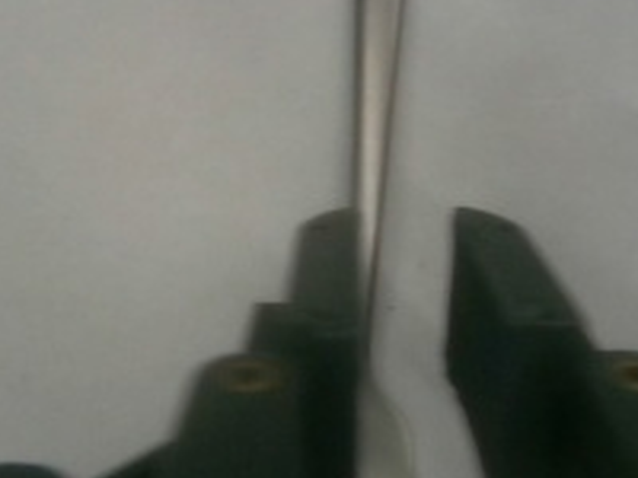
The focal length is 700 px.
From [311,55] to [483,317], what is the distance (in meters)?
0.08

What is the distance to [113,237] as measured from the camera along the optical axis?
0.14 meters

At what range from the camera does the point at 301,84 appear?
14.3 centimetres

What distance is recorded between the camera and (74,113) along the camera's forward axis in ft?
0.47

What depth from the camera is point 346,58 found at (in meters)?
0.14

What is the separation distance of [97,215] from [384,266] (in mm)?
57

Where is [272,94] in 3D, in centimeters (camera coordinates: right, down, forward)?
(-0.9, -3.0, 14.3)

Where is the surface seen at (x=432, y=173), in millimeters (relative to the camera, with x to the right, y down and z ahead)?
(23, -13, 138)

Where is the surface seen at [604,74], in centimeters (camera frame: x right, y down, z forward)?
(6.0, -3.5, 14.2)

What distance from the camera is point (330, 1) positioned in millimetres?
147

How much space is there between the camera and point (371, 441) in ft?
0.42

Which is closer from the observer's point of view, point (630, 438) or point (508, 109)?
point (630, 438)

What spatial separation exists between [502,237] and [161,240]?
71mm

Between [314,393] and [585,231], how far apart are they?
0.269ft

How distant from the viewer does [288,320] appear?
0.260 ft

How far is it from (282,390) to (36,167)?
3.72 inches

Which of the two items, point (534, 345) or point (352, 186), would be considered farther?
point (352, 186)

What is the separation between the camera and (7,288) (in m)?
0.14

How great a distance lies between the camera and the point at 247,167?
0.459 ft

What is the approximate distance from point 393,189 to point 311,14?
4.3 centimetres

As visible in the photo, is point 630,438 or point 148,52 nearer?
point 630,438
